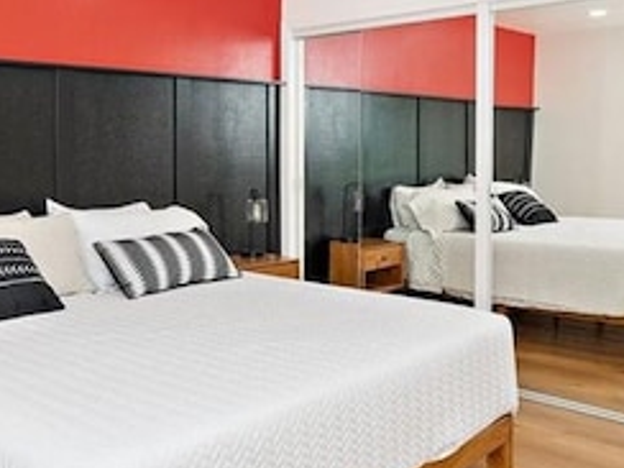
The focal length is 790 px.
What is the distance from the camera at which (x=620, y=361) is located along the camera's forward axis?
15.1ft

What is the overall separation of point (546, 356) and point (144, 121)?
8.42 ft

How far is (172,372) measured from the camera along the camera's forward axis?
230 centimetres

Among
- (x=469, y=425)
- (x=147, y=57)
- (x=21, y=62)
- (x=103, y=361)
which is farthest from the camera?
(x=147, y=57)

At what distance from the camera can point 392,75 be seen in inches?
192

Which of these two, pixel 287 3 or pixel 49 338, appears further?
pixel 287 3

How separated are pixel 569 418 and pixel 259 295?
175 cm

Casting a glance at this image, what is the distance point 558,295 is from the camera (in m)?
4.45

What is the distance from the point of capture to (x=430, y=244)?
4828 millimetres

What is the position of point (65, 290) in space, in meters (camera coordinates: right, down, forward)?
(-1.07, 0.24, 3.32)

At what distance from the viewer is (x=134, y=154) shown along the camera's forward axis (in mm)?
4185

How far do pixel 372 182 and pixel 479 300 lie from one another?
965 millimetres

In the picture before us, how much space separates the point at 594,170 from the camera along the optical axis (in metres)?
4.29

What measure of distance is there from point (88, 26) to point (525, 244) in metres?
2.63

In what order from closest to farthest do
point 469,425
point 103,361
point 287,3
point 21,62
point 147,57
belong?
1. point 103,361
2. point 469,425
3. point 21,62
4. point 147,57
5. point 287,3

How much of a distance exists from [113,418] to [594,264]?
121 inches

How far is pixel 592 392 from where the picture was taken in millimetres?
4389

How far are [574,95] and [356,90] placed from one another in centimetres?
133

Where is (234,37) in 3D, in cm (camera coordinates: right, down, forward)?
(-50, -124, 480)

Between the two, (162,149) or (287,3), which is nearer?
(162,149)

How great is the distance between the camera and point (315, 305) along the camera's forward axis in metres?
3.18

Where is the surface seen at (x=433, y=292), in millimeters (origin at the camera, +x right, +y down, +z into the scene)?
(677, 318, 4835)

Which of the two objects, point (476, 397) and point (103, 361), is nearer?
point (103, 361)
